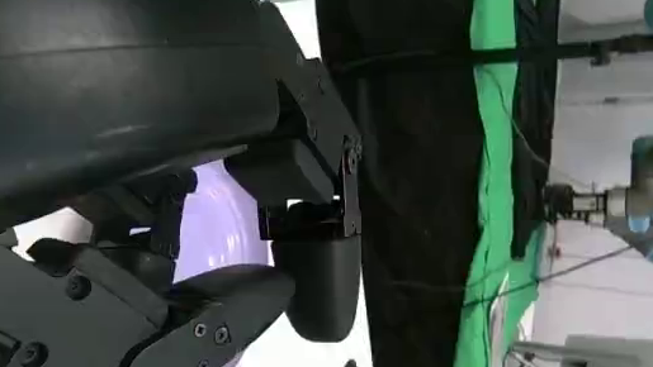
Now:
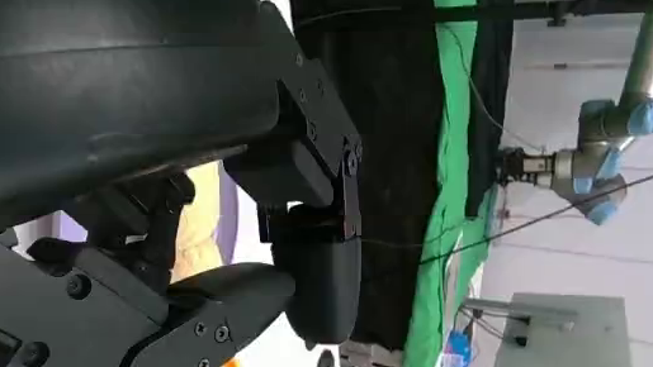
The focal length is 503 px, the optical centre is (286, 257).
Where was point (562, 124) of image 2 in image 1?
[613, 162]
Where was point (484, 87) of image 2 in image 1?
[527, 126]
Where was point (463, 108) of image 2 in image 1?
[505, 147]
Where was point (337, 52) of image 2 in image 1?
[374, 96]
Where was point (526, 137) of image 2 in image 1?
[575, 175]
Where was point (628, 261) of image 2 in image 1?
out of view
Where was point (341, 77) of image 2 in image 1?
[378, 120]
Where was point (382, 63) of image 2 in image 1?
[419, 106]
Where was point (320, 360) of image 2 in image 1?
out of view
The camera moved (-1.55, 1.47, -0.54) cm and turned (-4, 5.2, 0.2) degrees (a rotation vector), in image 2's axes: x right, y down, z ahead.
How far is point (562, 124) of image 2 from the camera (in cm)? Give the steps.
In image 1: (613, 162)
Lens distortion: small
With the camera's turn undone = (613, 162) rotated by (4, -5.2, -0.2) degrees = (555, 130)
Disparity in x = 555 − 562 = -7 px, too small to triangulate
Depth by eye ≈ 167.6 cm
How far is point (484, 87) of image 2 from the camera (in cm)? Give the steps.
In image 1: (527, 126)
Lens distortion: small
With the camera's turn undone = (527, 126) rotated by (4, -5.2, -0.2) degrees = (477, 93)
Disparity in x = 477 − 484 = -7 px, too small to triangulate
Depth by eye ≈ 114.3 cm
